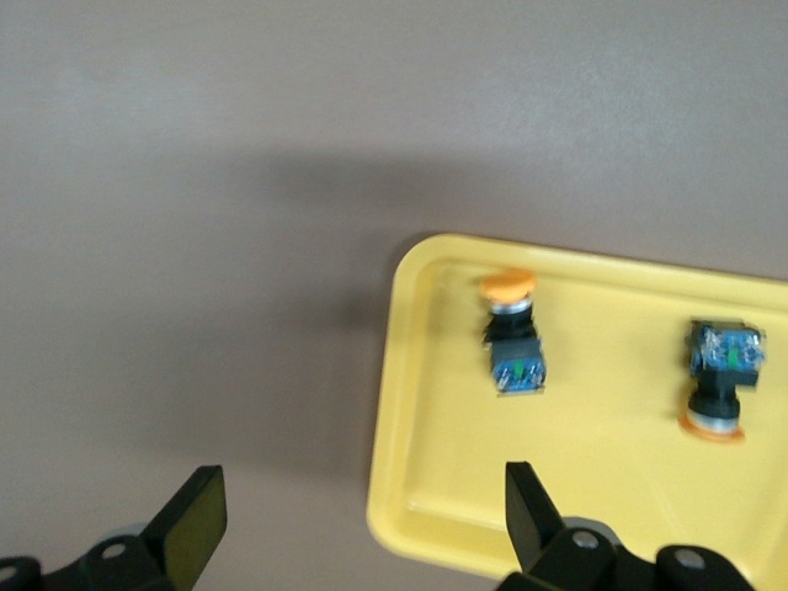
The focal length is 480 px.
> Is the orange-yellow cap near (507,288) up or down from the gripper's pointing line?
up
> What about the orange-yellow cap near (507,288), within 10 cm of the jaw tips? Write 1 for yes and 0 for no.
0
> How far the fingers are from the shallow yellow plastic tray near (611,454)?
26.8 cm
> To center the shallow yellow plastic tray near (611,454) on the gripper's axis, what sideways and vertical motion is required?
right 17.5 cm / down 8.2 cm
